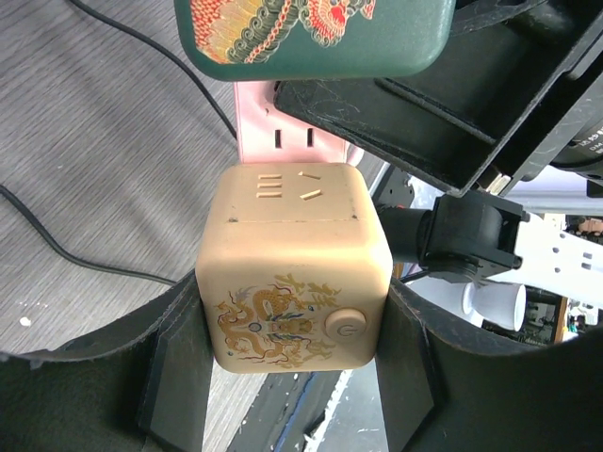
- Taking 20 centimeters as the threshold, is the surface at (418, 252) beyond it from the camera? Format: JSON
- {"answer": true}
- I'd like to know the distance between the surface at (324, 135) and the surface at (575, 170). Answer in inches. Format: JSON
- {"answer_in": 4.8}
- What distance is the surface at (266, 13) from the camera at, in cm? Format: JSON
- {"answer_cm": 7.9}
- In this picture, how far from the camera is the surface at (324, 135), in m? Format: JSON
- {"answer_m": 0.145}
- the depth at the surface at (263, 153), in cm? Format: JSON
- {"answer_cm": 14.4}
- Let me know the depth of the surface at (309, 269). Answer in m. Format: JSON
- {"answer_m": 0.102}
